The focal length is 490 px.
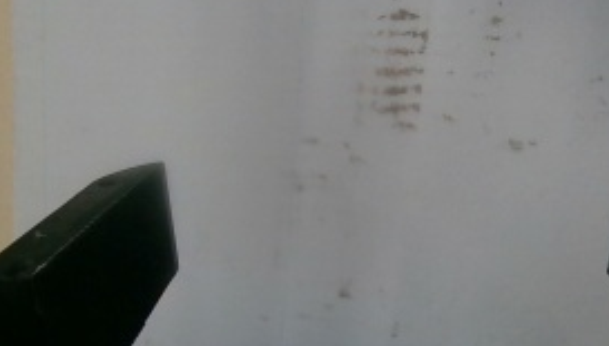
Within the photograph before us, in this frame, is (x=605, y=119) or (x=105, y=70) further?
(x=105, y=70)

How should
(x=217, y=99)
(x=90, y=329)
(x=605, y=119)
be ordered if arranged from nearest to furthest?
1. (x=90, y=329)
2. (x=605, y=119)
3. (x=217, y=99)

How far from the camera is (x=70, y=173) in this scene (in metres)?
0.352

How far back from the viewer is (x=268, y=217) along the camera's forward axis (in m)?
0.324

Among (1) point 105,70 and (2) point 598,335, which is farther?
(1) point 105,70

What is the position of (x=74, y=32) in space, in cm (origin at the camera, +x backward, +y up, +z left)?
(-33.5, 9.4, 15.3)

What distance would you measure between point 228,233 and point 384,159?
0.381 ft

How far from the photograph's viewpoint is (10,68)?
351 millimetres

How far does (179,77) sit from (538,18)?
225mm

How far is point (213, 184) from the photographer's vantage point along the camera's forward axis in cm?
32.9

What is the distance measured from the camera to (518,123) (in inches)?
11.04

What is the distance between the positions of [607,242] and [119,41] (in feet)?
1.100

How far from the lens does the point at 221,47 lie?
314mm

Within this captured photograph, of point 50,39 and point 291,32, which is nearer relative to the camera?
point 291,32

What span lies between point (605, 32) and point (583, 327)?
179 millimetres

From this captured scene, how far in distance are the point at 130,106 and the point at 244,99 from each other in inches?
3.14

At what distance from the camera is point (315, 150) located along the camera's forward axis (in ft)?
1.017

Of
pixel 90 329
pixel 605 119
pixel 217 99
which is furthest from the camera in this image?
pixel 217 99

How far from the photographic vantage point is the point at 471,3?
27.7 cm

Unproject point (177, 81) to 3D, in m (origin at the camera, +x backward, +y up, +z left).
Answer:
(-0.324, 0.060, 0.083)

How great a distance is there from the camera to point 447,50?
283mm

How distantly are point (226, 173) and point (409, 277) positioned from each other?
5.42 inches

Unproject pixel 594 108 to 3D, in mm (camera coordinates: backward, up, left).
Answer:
(-270, 38, -170)
